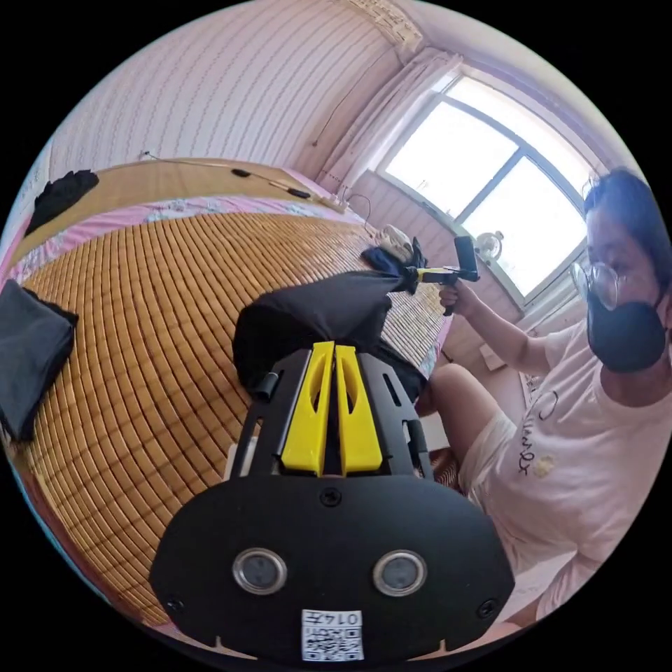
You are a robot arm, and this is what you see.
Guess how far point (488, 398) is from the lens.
560 millimetres, roughly.

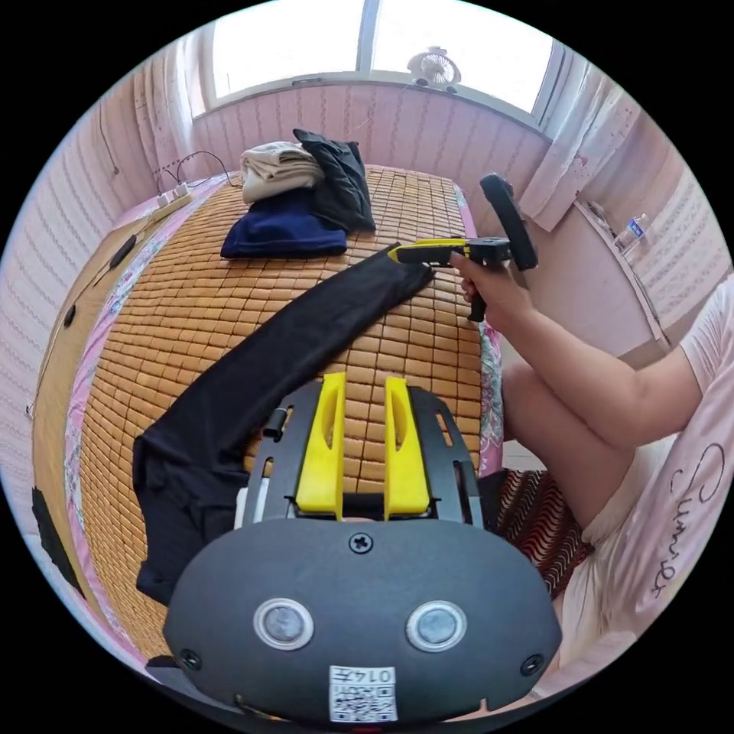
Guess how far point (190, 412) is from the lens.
272 millimetres, roughly.

